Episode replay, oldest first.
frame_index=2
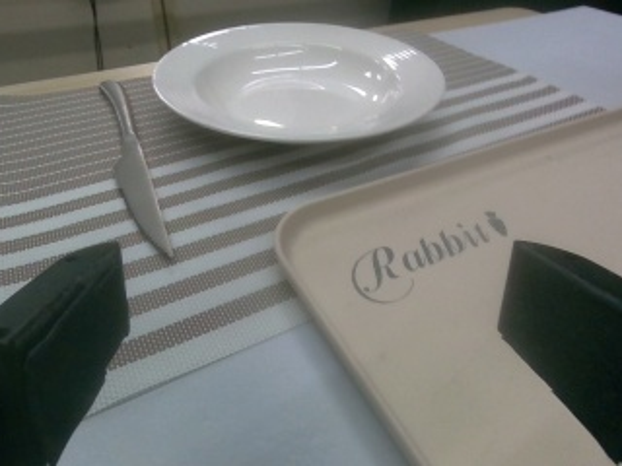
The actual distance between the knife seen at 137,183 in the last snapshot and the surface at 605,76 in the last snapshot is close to 0.432 metres.
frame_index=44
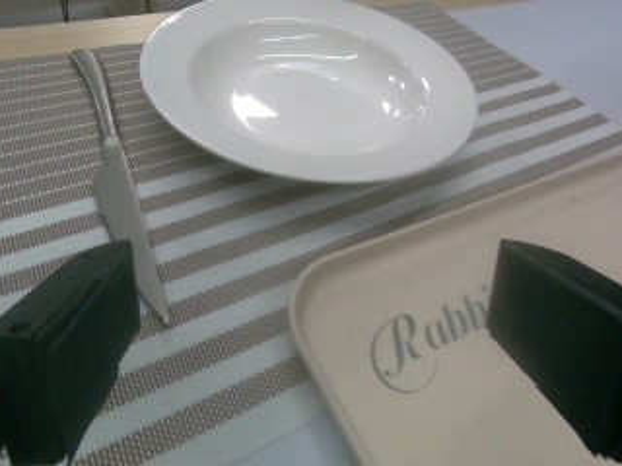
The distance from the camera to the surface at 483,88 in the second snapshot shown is 0.352 metres.
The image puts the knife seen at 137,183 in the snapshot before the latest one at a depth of 0.248 metres.
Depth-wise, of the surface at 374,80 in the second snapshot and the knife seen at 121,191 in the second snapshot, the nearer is the knife seen at 121,191 in the second snapshot.
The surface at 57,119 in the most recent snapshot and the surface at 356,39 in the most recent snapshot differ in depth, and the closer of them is the surface at 57,119 in the most recent snapshot.
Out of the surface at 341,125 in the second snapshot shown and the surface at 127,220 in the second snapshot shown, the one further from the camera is the surface at 341,125 in the second snapshot shown.
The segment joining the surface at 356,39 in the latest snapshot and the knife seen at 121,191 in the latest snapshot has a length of 0.212 metres.
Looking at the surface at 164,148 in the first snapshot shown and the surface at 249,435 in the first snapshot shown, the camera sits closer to the surface at 249,435 in the first snapshot shown.
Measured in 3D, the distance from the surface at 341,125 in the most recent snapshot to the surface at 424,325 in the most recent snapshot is 0.144 metres.
